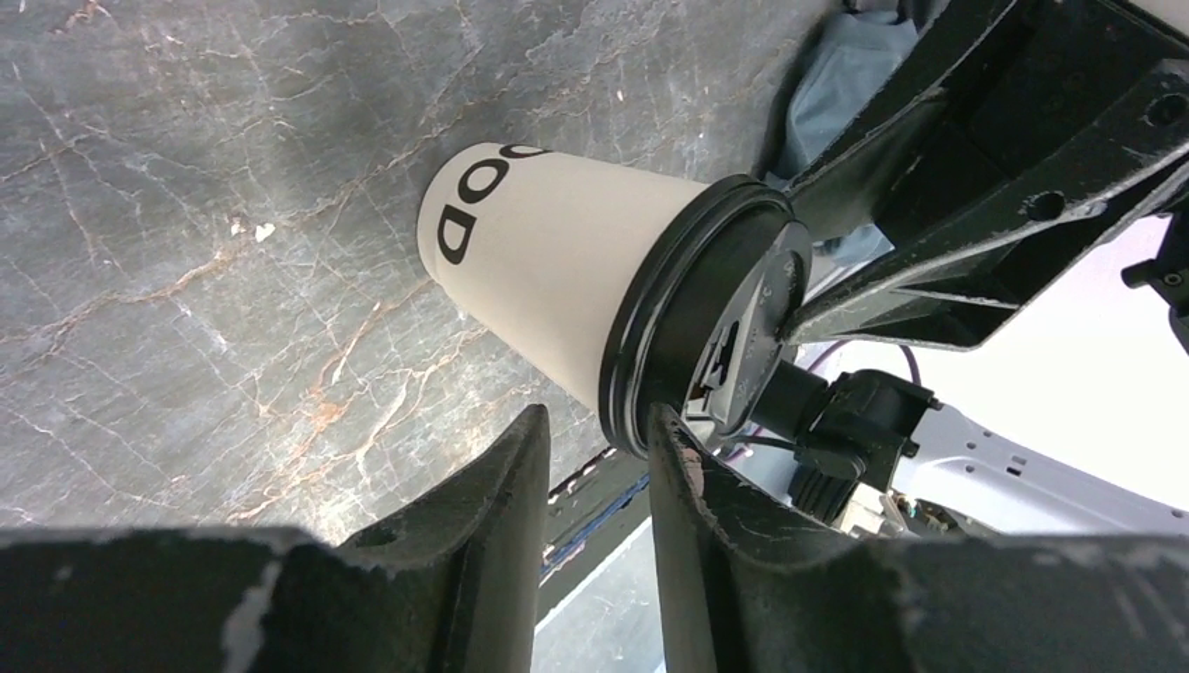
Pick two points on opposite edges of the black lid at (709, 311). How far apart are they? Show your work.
Real span ≈ 8.1 cm
Edges: (641, 455), (768, 188)
Span in pixels = √((768 − 641)² + (455 − 188)²) = 296 px
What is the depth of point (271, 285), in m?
0.185
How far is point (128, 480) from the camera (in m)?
0.176
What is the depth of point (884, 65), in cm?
39.2
